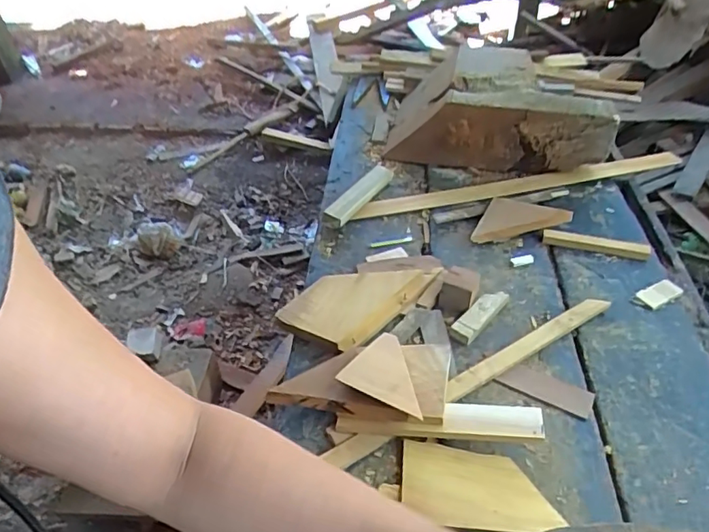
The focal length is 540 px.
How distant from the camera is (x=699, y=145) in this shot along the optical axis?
168.3 centimetres

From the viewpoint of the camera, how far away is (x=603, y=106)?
1029 millimetres

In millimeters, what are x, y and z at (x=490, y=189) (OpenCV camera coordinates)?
(278, -157, 1113)

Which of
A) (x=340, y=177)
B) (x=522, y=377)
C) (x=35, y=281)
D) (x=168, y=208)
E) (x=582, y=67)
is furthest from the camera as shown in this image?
(x=168, y=208)

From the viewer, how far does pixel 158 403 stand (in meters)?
0.277

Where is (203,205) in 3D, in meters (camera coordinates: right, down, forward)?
(-0.595, -0.239, 2.133)

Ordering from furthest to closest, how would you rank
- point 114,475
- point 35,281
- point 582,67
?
1. point 582,67
2. point 114,475
3. point 35,281

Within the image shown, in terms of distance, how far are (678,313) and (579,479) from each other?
377mm

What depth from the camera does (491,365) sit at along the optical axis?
0.797 m

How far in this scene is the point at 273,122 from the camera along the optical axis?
8.026 ft

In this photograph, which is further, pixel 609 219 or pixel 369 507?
pixel 609 219

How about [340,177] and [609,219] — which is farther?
[340,177]

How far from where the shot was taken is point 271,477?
298 mm

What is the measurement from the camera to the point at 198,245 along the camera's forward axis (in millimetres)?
1976

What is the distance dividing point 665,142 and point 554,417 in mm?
1411

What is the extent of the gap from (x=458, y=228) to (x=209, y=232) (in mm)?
1214

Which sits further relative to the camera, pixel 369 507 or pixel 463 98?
pixel 463 98

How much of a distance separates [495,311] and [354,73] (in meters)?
0.893

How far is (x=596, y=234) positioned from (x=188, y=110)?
2074mm

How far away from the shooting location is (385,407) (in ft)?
2.293

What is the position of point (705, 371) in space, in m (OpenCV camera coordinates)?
(0.511, 0.153, 0.791)

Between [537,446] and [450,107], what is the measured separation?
25.30 inches

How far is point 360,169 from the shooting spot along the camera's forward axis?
3.935 feet
